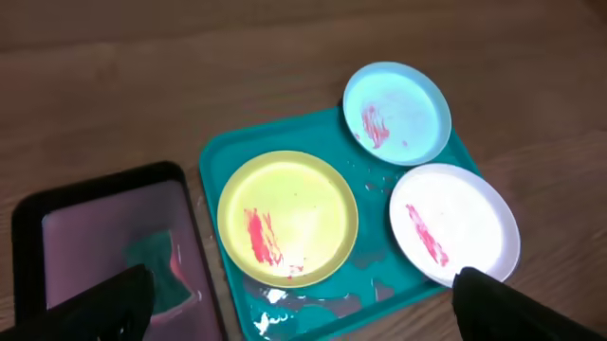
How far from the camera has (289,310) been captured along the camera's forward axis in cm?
38.2

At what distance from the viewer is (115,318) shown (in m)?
0.076

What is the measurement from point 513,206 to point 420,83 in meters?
0.254

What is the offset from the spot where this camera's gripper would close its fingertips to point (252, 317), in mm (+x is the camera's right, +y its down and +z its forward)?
(-62, 143, 276)

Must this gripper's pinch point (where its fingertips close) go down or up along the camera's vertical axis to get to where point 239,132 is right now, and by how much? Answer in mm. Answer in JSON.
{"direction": "up", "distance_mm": 93}

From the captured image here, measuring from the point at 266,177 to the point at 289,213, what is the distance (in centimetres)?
6.2

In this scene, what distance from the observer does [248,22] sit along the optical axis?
22.42 inches

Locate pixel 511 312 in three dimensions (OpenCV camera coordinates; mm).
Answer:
(47, 32, 70)

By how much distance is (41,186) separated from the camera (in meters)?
0.394

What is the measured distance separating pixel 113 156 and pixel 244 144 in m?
0.180

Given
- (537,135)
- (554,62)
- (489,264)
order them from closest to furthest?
(489,264), (537,135), (554,62)

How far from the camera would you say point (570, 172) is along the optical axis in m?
0.542

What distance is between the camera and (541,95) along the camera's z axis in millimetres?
613

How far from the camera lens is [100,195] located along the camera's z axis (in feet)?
1.290

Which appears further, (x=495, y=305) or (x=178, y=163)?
(x=178, y=163)

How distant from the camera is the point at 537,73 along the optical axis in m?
0.638

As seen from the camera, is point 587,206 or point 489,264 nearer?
point 489,264

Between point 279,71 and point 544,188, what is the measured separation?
49.6 cm

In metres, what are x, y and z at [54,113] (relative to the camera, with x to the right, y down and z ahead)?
(-0.359, -0.084, 0.437)

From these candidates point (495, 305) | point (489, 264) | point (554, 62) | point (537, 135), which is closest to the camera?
point (495, 305)

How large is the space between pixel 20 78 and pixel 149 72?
17.7 cm

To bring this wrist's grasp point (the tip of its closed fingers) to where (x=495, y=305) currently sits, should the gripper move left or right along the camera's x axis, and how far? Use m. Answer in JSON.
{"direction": "right", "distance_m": 0.048}

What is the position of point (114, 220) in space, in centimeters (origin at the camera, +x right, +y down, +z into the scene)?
(-24.3, 6.2, 38.9)

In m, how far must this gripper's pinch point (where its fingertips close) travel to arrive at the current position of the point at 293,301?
0.320

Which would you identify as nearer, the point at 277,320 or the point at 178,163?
the point at 277,320

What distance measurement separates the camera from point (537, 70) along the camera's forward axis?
64.2cm

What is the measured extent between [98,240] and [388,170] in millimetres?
410
